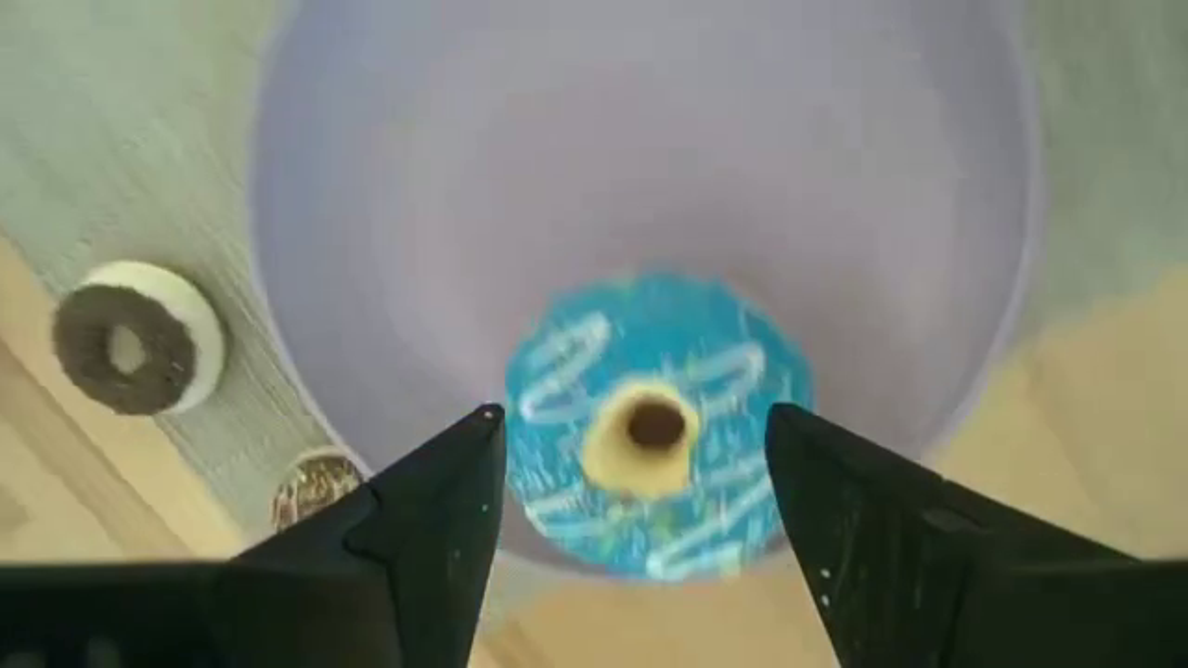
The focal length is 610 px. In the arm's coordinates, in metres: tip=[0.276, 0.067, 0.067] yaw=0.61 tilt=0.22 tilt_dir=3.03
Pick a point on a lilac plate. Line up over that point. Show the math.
Lilac plate: at (464, 166)
Spot straight below the gripper: (663, 379)
Gap right in the picture ~ -0.060 m
Gap up in the picture ~ 0.053 m
Picture right, in the arm's axes = (cos(yaw), sin(yaw)) = (cos(0.61), sin(0.61)) = (0.820, 0.573)
Picture up, in the arm's axes = (-sin(yaw), cos(yaw)) = (-0.573, 0.820)
Move = gap right * picture right + gap up * picture up = -0.060 * (0.820, 0.573) + 0.053 * (-0.573, 0.820) = (-0.080, 0.009) m
Target = tip + move = (0.276, 0.067) + (-0.080, 0.009) = (0.196, 0.076) m
Distance to move = sqrt((-0.080)**2 + 0.009**2) = 0.081 m
Already lined up (within 0.02 m)? 0.081 >= 0.02, so no
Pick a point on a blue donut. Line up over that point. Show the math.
Blue donut: at (645, 451)
Spot straight below the gripper: (663, 379)
Gap right in the picture ~ -0.005 m
Gap up in the picture ~ -0.022 m
Picture right, in the arm's axes = (cos(yaw), sin(yaw)) = (cos(0.61), sin(0.61)) = (0.820, 0.573)
Picture up, in the arm's axes = (-sin(yaw), cos(yaw)) = (-0.573, 0.820)
Move = gap right * picture right + gap up * picture up = -0.005 * (0.820, 0.573) + (-0.022) * (-0.573, 0.820) = (0.009, -0.021) m
Target = tip + move = (0.276, 0.067) + (0.009, -0.021) = (0.285, 0.046) m
Distance to move = sqrt(0.009**2 + (-0.021)**2) = 0.023 m
Already lined up (within 0.02 m)? 0.023 >= 0.02, so no
